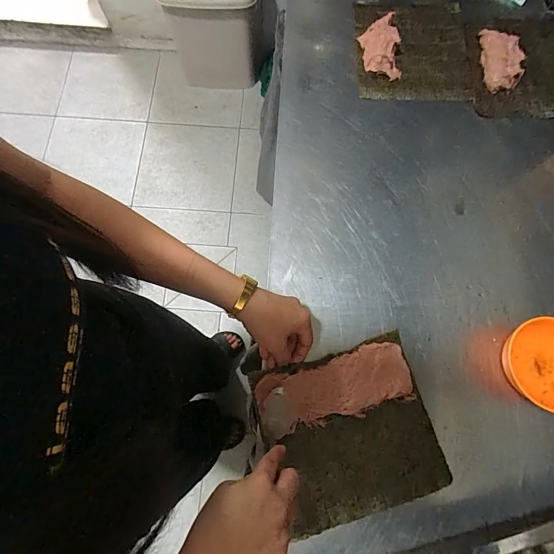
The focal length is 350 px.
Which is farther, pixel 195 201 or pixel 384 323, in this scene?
pixel 195 201

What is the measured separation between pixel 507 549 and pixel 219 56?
1.720 meters

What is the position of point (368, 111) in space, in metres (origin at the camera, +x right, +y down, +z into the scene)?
(0.142, -0.259, 0.532)

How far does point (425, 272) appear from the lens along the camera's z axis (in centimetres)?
47.9

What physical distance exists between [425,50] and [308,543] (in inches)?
27.75

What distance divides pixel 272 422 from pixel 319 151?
377 millimetres

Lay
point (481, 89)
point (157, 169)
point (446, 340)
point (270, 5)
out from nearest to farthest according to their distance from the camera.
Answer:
point (446, 340) < point (481, 89) < point (270, 5) < point (157, 169)

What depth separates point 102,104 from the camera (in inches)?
58.07

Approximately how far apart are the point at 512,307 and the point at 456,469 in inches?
8.43

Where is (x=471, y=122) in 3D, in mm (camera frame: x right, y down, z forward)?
(299, -238, 524)

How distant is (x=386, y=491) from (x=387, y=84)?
1.876 feet

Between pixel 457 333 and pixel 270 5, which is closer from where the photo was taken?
pixel 457 333

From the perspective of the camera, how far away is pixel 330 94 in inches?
21.39

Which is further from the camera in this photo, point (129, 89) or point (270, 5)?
point (129, 89)

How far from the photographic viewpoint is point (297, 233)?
1.597ft

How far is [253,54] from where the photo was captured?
4.677 ft

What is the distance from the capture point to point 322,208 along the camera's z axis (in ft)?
1.628

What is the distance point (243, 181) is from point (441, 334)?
1093 millimetres

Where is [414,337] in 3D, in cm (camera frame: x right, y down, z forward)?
(17.8, 7.7, 45.2)

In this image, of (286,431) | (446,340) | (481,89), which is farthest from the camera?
(481,89)

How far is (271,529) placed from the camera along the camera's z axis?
0.961ft

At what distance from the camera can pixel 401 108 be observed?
528 millimetres

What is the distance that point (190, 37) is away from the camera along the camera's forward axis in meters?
1.405
